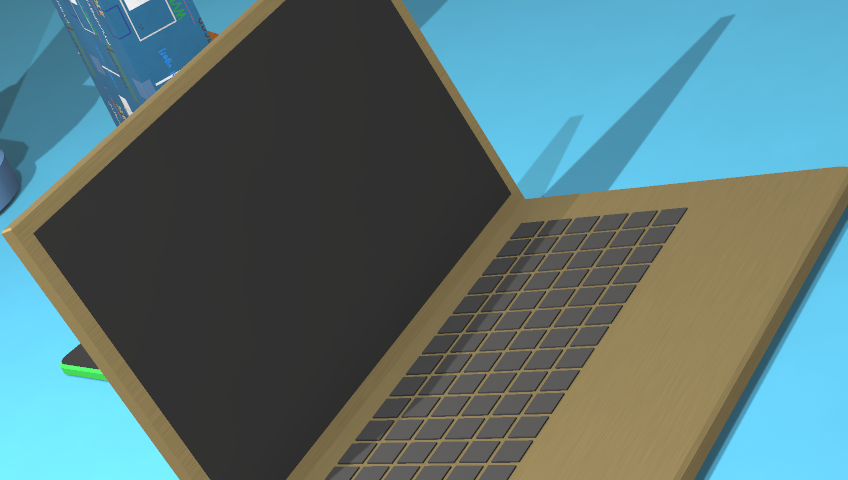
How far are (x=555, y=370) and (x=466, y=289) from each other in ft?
0.426

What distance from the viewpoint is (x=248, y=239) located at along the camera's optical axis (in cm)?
100.3

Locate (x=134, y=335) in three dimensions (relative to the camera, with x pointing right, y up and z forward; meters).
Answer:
(-0.139, -0.046, 0.932)

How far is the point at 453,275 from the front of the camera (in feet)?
3.662

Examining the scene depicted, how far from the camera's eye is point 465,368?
102.6cm

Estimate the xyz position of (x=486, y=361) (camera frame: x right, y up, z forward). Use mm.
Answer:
(33, -64, 1024)

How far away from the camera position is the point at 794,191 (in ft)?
3.462

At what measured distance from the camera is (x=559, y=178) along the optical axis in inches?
47.83

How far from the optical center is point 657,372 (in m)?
0.950

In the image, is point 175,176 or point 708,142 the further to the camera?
point 708,142

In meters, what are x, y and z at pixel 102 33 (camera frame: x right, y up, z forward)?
(-0.228, 0.146, 1.374)

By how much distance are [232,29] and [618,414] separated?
293 mm

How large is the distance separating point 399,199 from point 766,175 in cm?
20.6

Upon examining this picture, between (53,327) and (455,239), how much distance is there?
34.2cm

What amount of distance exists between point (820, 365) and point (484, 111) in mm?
482

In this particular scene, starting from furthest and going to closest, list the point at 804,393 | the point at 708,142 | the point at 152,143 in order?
the point at 708,142 → the point at 152,143 → the point at 804,393

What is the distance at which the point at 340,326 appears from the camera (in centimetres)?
103.8

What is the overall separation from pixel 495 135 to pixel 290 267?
327 millimetres

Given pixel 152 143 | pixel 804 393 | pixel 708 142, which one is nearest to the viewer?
pixel 804 393

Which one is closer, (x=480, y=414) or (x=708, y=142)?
(x=480, y=414)

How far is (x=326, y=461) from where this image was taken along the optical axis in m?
1.001

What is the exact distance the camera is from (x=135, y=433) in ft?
3.738

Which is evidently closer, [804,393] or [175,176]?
[804,393]
